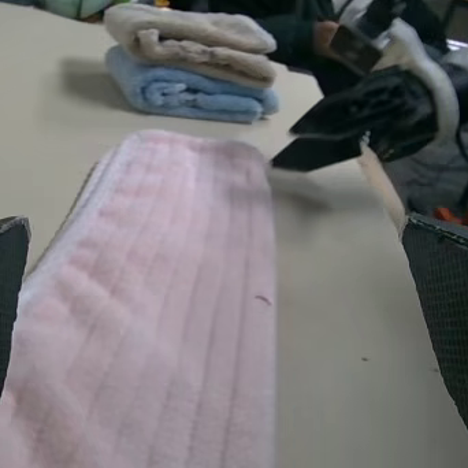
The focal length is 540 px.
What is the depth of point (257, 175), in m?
0.424
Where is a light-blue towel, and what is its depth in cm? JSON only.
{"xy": [156, 89], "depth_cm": 51.0}
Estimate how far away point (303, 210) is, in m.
0.389
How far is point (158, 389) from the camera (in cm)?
21.7
